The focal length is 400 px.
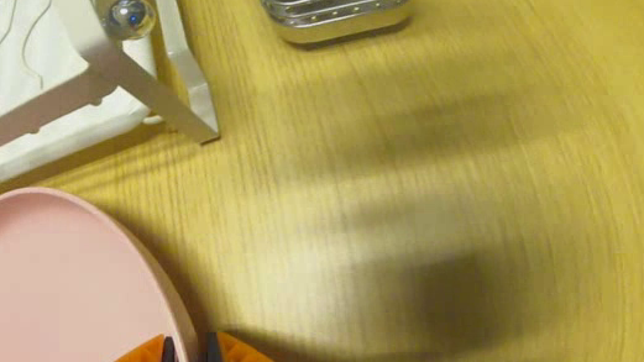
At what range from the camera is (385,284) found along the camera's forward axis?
146 mm

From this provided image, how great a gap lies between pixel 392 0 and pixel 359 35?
0.097 ft

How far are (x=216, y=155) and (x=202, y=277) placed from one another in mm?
63

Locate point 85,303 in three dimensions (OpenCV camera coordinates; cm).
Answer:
(-10.5, 6.7, 15.6)

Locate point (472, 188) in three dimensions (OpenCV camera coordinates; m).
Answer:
(0.061, 0.003, 0.153)

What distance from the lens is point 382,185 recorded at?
0.160 meters

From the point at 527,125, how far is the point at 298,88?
10.6 centimetres

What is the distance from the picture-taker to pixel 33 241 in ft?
0.537

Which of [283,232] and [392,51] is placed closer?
[283,232]

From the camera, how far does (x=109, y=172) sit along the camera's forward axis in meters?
0.184

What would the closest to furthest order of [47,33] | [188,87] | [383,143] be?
[383,143] < [188,87] < [47,33]

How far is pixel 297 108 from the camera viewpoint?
0.587 ft

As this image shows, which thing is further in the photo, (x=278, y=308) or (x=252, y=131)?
(x=252, y=131)

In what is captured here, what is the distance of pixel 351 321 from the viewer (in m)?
0.143

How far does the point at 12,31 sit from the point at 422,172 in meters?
0.324

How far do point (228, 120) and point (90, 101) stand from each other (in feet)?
0.242

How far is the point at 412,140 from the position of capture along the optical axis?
0.164m

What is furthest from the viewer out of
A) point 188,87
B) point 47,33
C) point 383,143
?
point 47,33

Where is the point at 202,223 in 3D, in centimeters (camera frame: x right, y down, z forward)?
(-5.1, 2.1, 16.7)

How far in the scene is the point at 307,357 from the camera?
0.460 ft

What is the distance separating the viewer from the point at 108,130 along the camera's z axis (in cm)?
17.0

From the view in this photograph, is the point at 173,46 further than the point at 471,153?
Yes

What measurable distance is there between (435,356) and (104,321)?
14.1 centimetres
